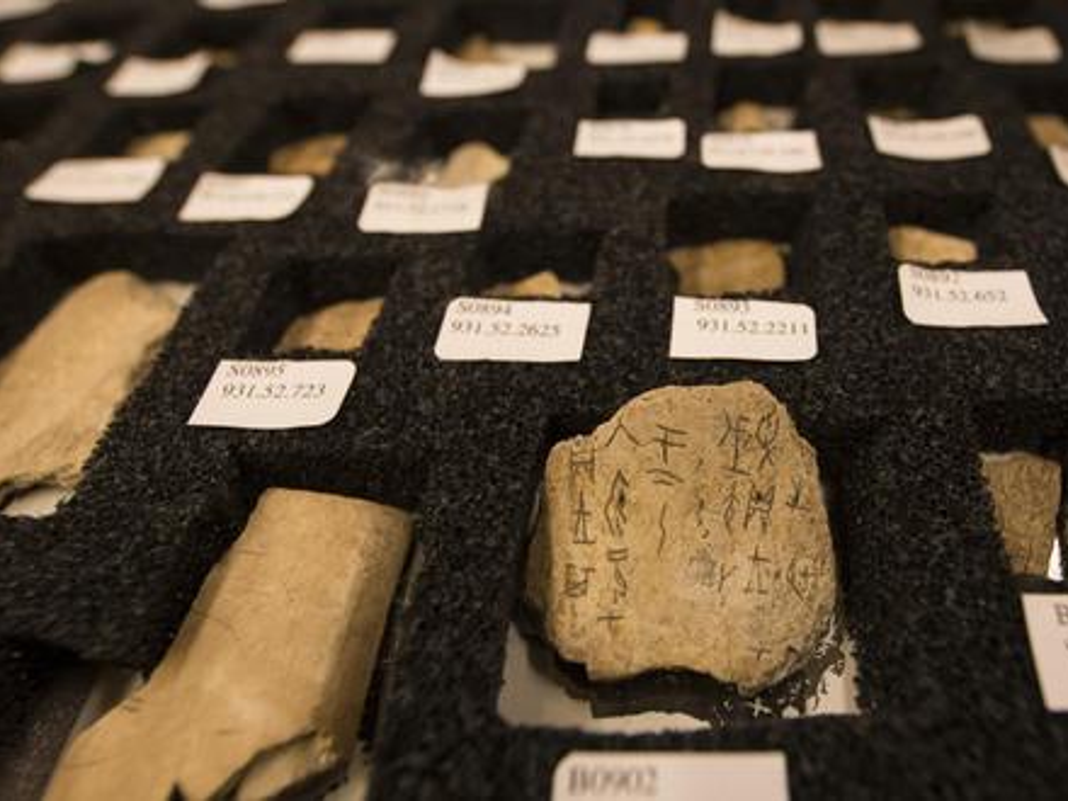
[request] From where this photo was taken, how far away is the pale bone sliver at (685,540)?
[reply] 12.4 cm
[request] How far from the spot at (430,396) is the pale bone sliver at (685,540)?
[reply] 4.6 cm
[request] Looking at this photo, what's the depth of the spot at (190,603)?
[reply] 12.9 cm
